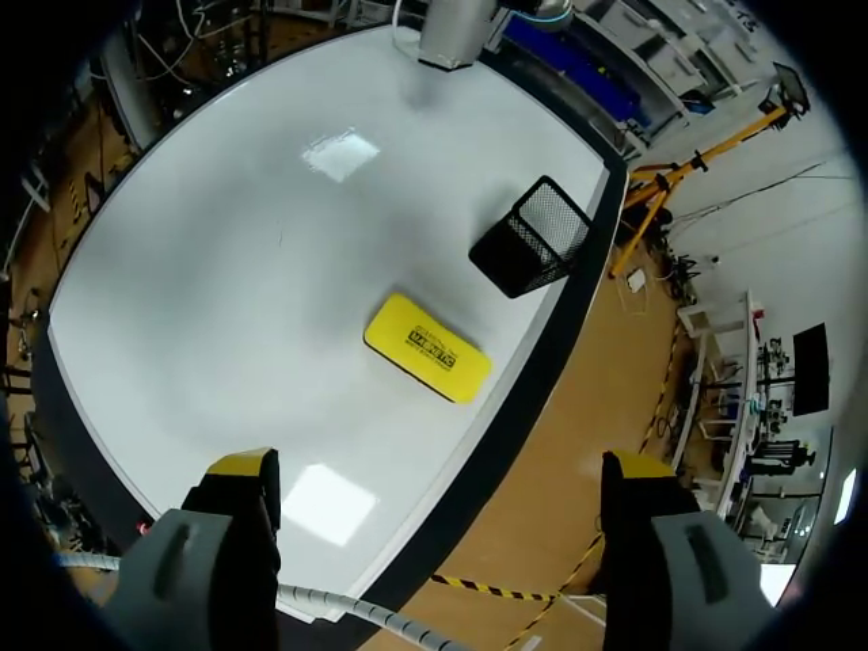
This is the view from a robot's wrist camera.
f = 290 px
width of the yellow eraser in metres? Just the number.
0.048
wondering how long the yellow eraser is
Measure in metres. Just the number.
0.110
